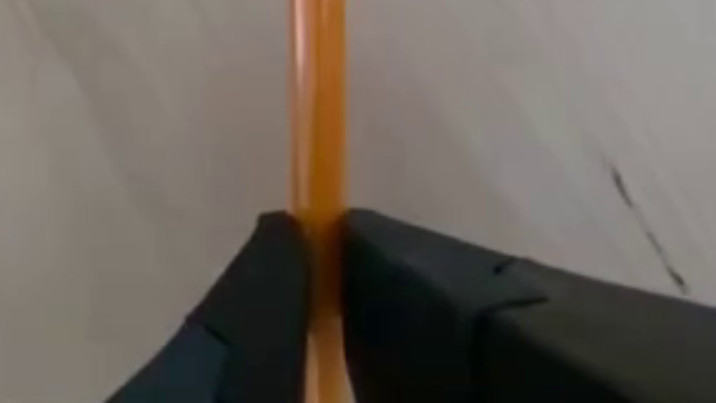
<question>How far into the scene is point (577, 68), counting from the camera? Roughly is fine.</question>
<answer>About 13 centimeters.</answer>
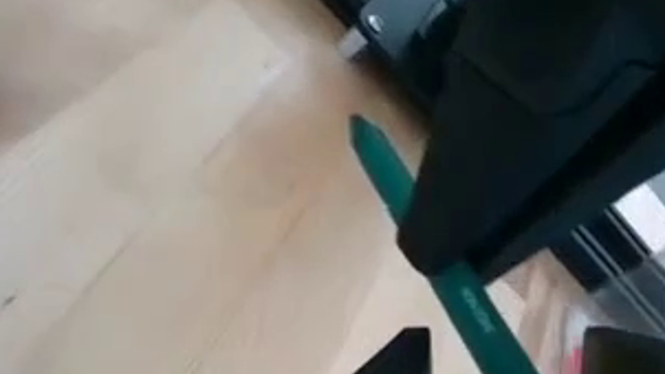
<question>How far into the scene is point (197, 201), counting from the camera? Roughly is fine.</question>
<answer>About 30 centimeters.</answer>
